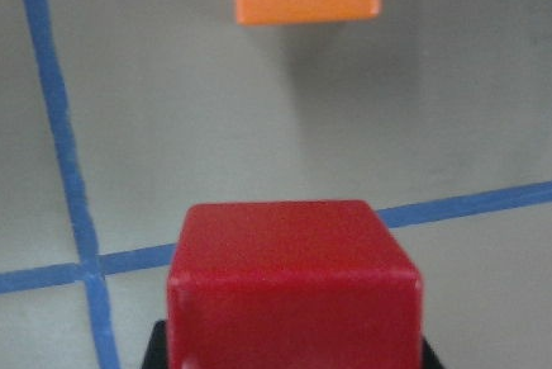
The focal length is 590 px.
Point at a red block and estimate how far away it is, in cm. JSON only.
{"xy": [294, 321], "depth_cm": 11.4}
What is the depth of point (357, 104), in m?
0.258
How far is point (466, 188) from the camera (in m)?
0.266
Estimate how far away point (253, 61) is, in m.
0.253
